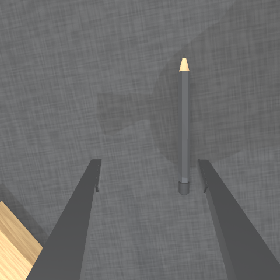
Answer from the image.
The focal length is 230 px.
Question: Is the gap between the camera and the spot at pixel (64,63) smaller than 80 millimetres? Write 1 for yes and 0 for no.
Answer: 0

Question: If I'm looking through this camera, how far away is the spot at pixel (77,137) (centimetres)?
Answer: ~16.5 centimetres.

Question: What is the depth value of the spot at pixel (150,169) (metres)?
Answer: ~0.167 metres.

